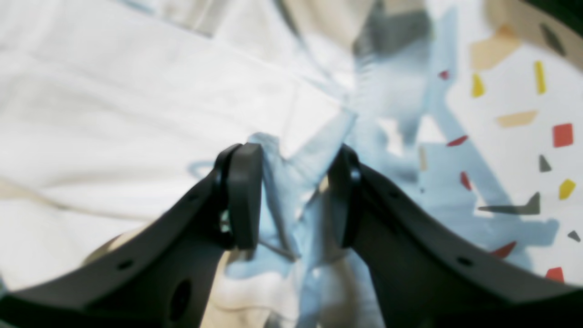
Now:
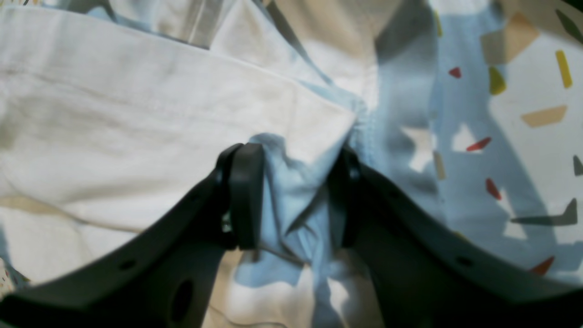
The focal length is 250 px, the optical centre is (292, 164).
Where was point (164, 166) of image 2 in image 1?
[154, 162]
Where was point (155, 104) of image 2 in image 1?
[145, 101]
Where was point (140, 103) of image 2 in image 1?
[130, 99]
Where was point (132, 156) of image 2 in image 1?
[120, 150]
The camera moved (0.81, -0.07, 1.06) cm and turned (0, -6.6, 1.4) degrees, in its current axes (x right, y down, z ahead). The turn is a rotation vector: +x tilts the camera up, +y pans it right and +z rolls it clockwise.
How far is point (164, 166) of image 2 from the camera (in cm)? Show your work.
In image 1: (154, 162)
Lens distortion: small
Without the rotation = (154, 162) rotated by (0, 6.6, -1.4) degrees = (189, 165)
Shift in x = 189 - 164 = 25 px
Pixels from centre = 189 - 292 = -103 px
Depth = (focal length × move right - pixels from centre × move ahead) / shift = (250 × 0.81 - (-103) × 1.06) / 25 = (202.5 - (-109.18)) / 25 = 311.68 / 25 = 12.5 cm
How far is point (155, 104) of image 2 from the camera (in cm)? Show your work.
In image 1: (145, 101)
Lens distortion: small
Without the rotation = (145, 101) rotated by (0, 6.6, -1.4) degrees = (180, 108)
Shift in x = 180 - 155 = 25 px
Pixels from centre = 180 - 292 = -112 px
Depth = (focal length × move right - pixels from centre × move ahead) / shift = (250 × 0.81 - (-112) × 1.06) / 25 = (202.5 - (-118.72)) / 25 = 321.22 / 25 = 12.8 cm
